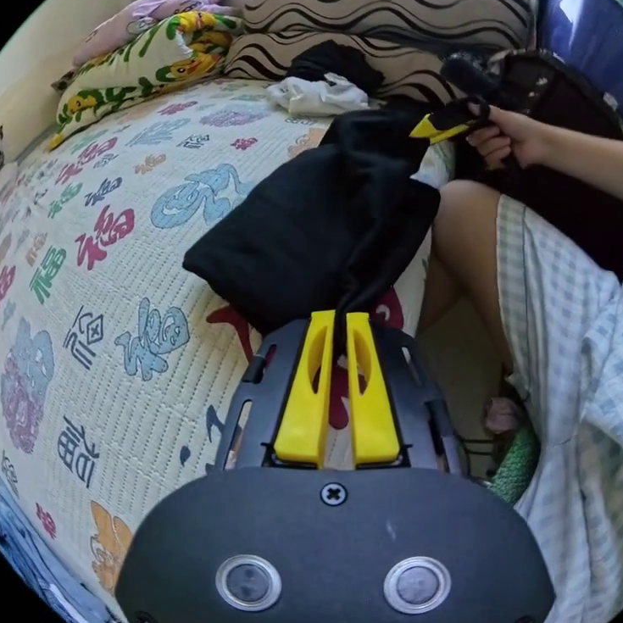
Q1. Is the surface at (178, 313) in excess of 0.1 m from the lens? True or false?
A1. True.

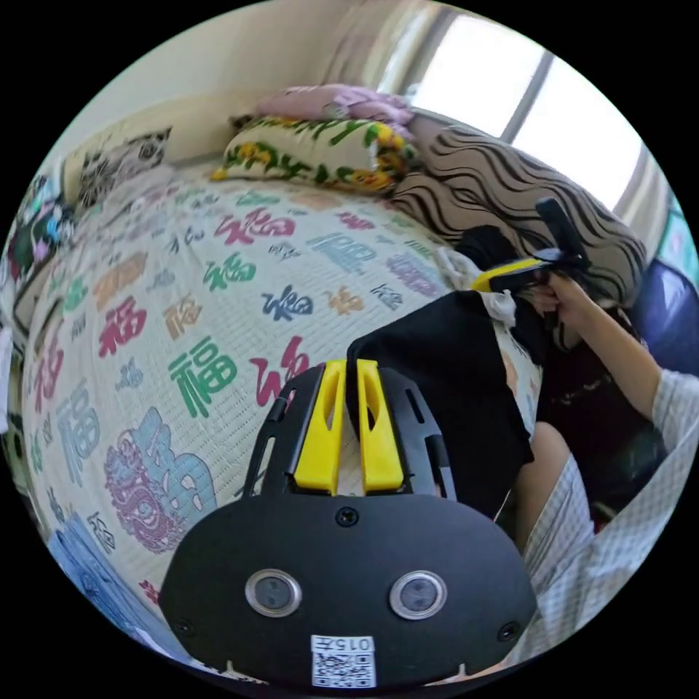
Q2. Is the surface at (202, 383) in excess of 0.18 m from the lens? True or false?
A2. True.

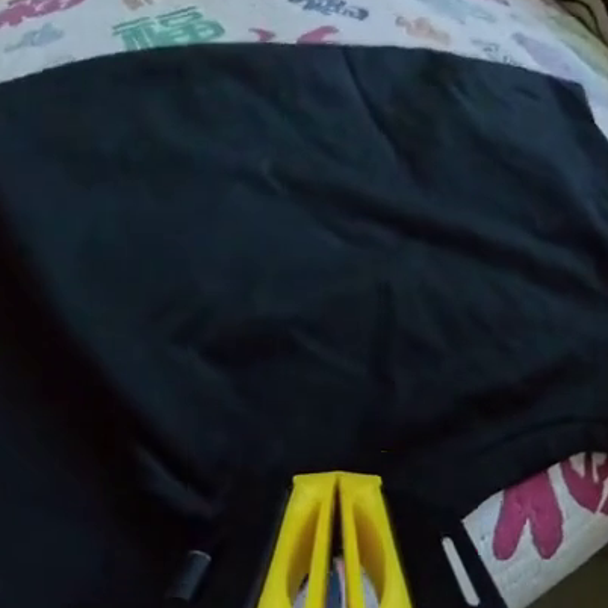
Q3. Is the surface at (245, 233) in excess of 0.2 m from the lens? True or false?
A3. True.

